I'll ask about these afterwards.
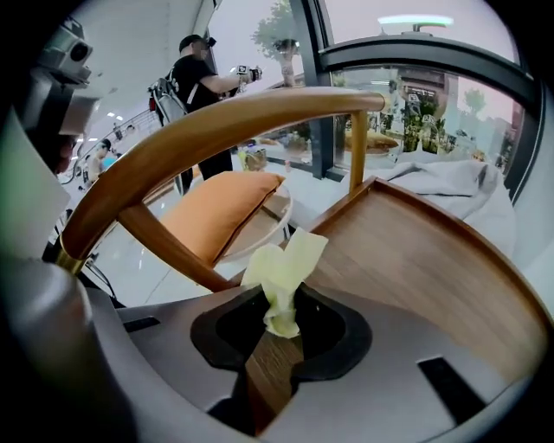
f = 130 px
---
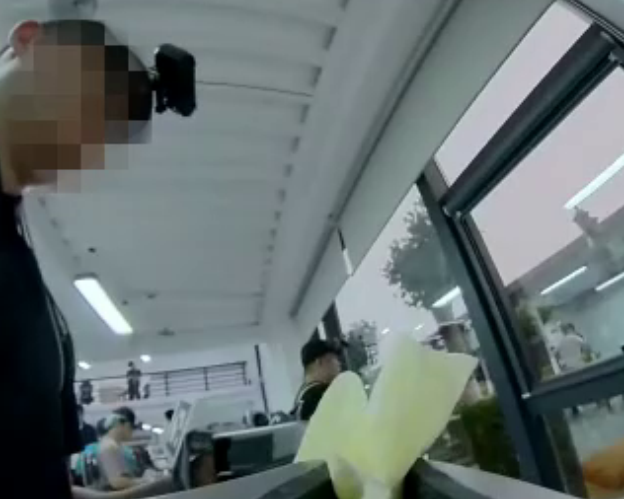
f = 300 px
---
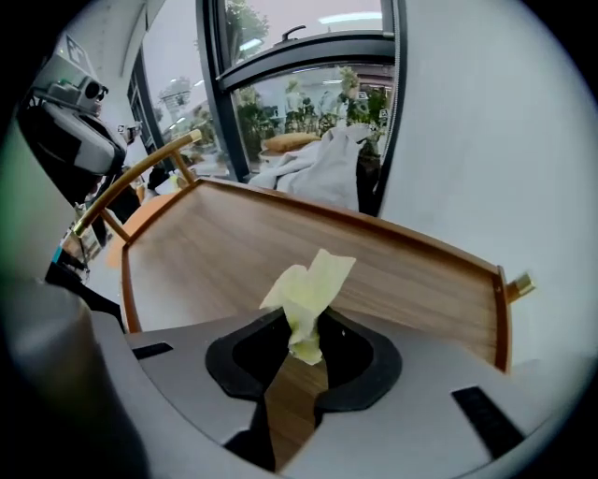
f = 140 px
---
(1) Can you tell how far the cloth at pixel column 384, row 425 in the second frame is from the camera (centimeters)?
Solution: 8.6 cm
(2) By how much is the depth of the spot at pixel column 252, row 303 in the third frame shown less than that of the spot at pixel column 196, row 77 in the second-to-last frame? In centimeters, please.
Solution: 147.3 cm
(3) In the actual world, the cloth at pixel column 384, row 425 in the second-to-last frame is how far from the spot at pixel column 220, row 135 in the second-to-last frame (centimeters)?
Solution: 207.5 cm
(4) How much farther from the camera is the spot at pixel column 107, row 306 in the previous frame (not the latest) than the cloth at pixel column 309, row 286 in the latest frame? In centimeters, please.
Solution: 237.8 cm
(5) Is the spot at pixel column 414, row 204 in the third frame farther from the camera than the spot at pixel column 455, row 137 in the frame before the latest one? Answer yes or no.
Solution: no
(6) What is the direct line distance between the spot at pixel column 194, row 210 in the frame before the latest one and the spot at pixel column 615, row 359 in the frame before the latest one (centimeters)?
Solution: 257.8 cm
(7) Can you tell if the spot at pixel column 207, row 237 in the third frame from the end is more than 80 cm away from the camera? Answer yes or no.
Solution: no
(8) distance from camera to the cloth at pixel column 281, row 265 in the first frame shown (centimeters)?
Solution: 9.8 cm
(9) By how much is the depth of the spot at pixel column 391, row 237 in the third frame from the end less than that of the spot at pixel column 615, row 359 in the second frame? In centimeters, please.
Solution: 36.7 cm
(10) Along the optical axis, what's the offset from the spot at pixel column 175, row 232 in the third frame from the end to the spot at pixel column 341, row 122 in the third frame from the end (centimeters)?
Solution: 24.5 cm
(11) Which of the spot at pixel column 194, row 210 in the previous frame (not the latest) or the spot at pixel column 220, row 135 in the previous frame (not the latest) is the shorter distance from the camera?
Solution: the spot at pixel column 220, row 135 in the previous frame (not the latest)
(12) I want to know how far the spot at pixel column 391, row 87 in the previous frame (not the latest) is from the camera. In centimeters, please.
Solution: 141.8 cm
